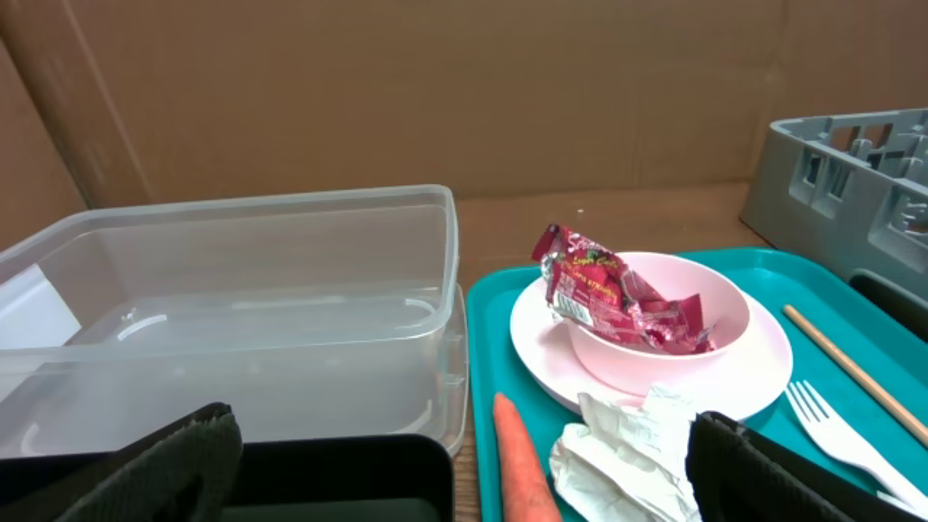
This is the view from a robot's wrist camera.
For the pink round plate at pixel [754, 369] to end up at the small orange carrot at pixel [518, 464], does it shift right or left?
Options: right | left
left

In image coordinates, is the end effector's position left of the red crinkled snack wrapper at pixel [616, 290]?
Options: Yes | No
Yes

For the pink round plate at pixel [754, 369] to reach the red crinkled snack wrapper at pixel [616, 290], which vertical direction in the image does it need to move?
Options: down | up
up

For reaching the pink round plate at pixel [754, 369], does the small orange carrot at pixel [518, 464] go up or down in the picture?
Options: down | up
up

